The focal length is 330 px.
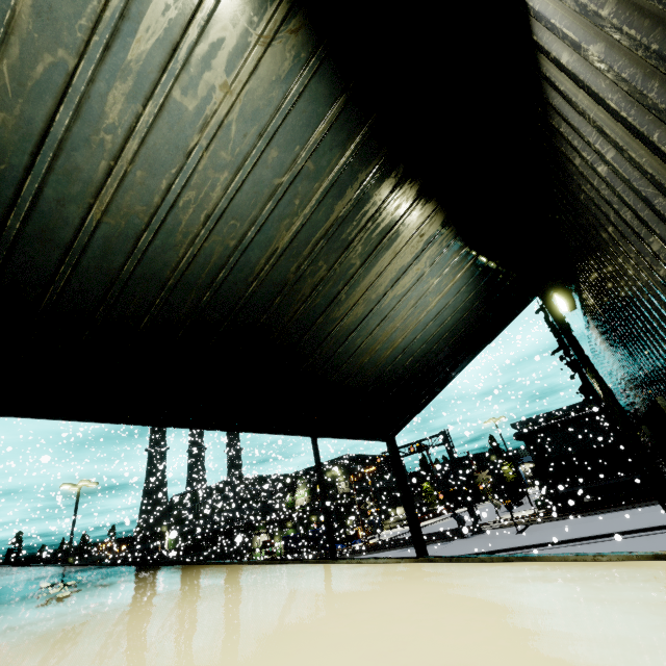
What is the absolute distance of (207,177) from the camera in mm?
3500

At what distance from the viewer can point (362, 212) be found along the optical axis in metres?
4.74

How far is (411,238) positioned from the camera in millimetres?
5547

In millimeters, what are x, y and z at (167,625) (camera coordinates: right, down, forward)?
(-699, 1234, 1403)

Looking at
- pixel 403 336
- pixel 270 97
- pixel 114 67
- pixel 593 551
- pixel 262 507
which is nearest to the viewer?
pixel 114 67

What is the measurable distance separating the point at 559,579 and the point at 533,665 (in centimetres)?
72

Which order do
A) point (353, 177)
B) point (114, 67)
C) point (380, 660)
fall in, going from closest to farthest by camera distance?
point (380, 660) → point (114, 67) → point (353, 177)

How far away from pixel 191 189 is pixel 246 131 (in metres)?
0.82

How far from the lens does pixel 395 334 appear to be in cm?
714

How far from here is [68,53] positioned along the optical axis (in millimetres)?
2518

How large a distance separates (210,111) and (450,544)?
31703 millimetres

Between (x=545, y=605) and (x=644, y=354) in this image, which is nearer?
(x=545, y=605)

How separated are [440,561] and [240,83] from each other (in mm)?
4099

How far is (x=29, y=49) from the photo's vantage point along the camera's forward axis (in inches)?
95.2

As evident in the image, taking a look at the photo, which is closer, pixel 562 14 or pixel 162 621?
pixel 562 14

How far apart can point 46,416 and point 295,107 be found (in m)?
4.87

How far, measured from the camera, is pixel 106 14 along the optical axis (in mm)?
2488

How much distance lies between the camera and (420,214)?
17.4 ft

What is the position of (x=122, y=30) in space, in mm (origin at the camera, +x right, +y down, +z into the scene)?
(-1631, -2340, 2578)

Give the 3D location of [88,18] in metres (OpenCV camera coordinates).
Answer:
(-1.80, -2.33, 2.46)

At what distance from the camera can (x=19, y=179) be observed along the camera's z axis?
2818mm

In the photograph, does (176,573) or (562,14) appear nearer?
(562,14)

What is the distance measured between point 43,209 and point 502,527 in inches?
1435
